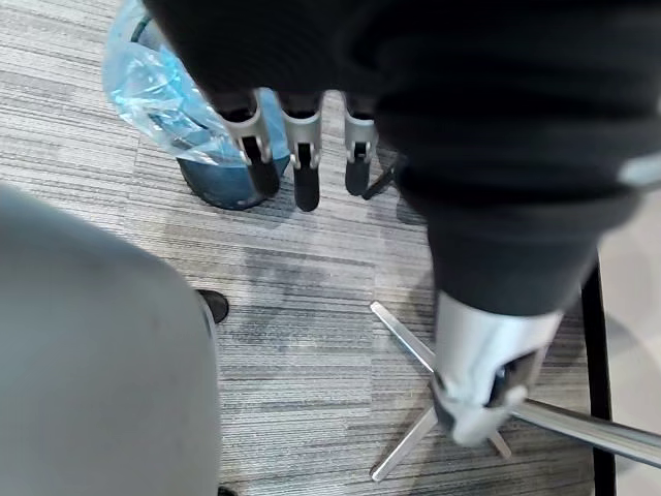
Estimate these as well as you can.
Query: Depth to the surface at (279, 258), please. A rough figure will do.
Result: Maybe 586 mm.
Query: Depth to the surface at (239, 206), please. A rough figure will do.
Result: Maybe 553 mm.
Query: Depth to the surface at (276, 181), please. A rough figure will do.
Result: Maybe 160 mm.
